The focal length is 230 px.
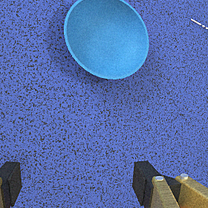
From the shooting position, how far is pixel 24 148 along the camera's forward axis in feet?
0.805

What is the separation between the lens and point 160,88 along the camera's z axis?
12.50 inches

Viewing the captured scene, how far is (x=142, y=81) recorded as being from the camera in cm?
30.7

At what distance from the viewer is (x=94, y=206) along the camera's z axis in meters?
0.271

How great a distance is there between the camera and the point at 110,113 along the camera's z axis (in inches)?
11.29

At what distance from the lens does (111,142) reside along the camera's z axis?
0.935 feet

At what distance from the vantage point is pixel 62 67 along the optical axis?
10.57 inches

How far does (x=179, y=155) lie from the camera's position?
1.060 ft

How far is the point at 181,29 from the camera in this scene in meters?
0.344
